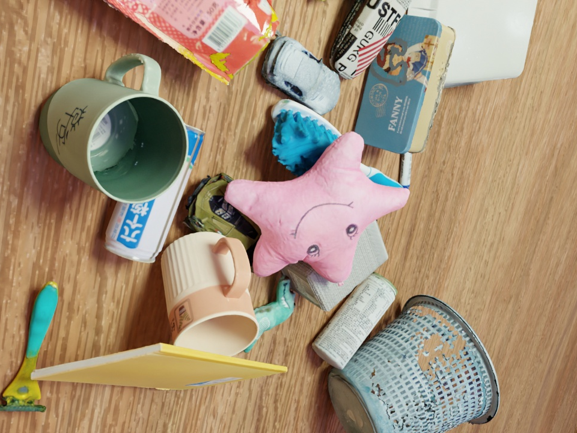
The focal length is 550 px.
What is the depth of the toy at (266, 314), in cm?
70.4
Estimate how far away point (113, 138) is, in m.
0.404
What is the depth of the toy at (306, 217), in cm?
60.5
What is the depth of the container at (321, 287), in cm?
71.2
